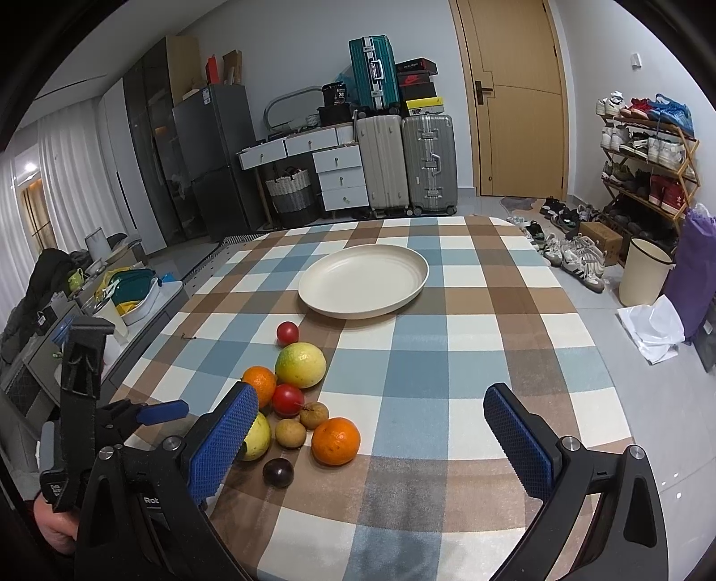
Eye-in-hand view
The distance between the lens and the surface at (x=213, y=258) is 193.2 centimeters.
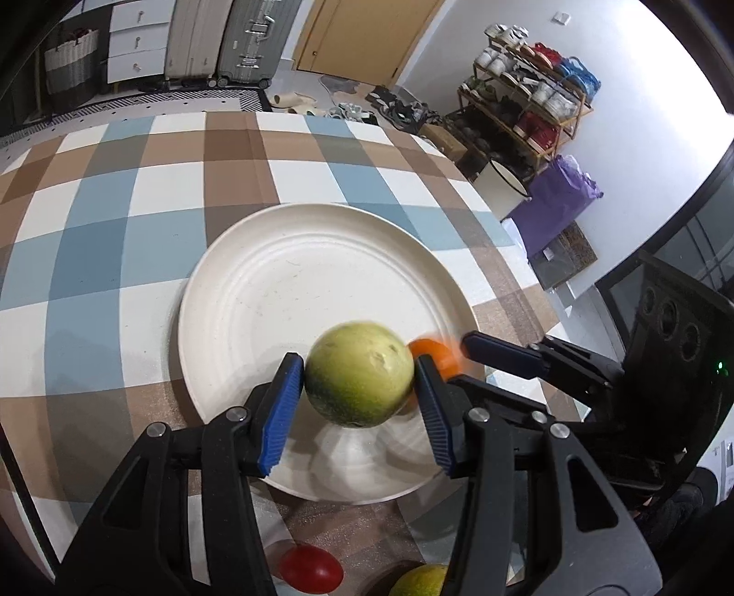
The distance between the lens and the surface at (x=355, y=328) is 11.0 centimeters.
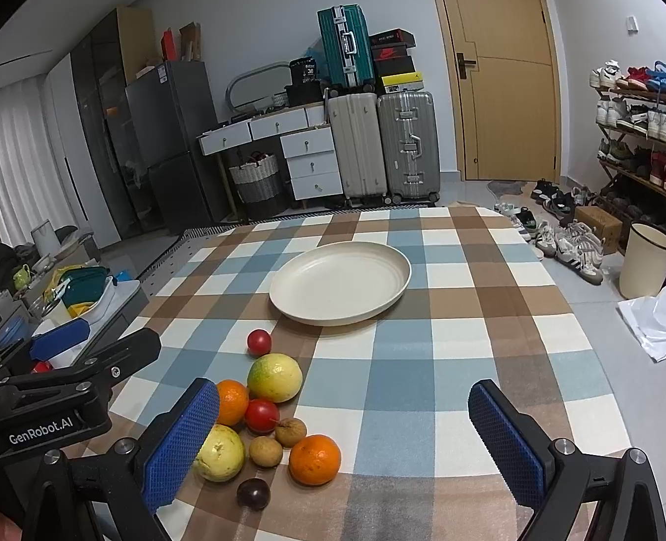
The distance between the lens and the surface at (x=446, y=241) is 50.5 centimeters.
